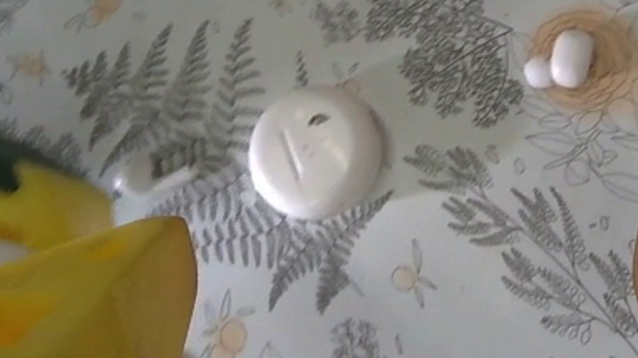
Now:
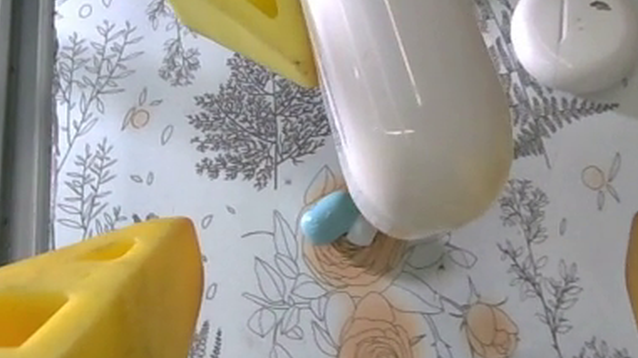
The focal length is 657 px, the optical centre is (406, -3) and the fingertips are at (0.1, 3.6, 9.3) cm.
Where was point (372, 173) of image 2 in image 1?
out of view
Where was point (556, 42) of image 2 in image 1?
[296, 183]
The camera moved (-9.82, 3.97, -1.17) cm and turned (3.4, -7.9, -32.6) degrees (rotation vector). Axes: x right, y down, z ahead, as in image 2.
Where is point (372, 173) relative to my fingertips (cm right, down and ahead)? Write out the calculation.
In image 1: out of view, so can't triangulate
Depth ≈ 8.4 cm
Right of the camera = (x − centre x) × depth ÷ focal length = (372 − 406) × 8.4 ÷ 657 = -0.4 cm
Down from the camera = (y − centre y) × depth ÷ focal length = (173 − (-3)) × 8.4 ÷ 657 = 2.3 cm
Offset = (right, down, depth) − fingertips = (-0.4, 2.3, 8.4) − (0.1, 3.6, 9.3) = (-0.5, -1.3, -0.9) cm
Would closing now pinch that exact spot? maybe
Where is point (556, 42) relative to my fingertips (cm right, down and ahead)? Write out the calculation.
In image 1: (296, 183)
Lens distortion: small
Without the rotation = (296, 183) rotated by (-3.4, 7.9, 32.6) degrees = (289, 155)
Parallax in x = 289 − 556 = -267 px
Pixels from centre = 289 − 406 = -117 px
Depth = (focal length × move right − pixels from centre × move ahead) ÷ parallax = (657 × (-9.82) − (-117) × (-1.17)) ÷ (-267) = (-6451.74 − 136.89) ÷ (-267) = -6588.63 ÷ (-267) = 24.7 cm
Right of the camera = (x − centre x) × depth ÷ focal length = (556 − 406) × 24.7 ÷ 657 = 5.6 cm
Down from the camera = (y − centre y) × depth ÷ focal length = (42 − (-3)) × 24.7 ÷ 657 = 1.7 cm
Offset = (right, down, depth) − fingertips = (5.6, 1.7, 24.7) − (0.1, 3.6, 9.3) = (5.5, -1.9, 15.4) cm
Would closing now pinch that exact spot? no
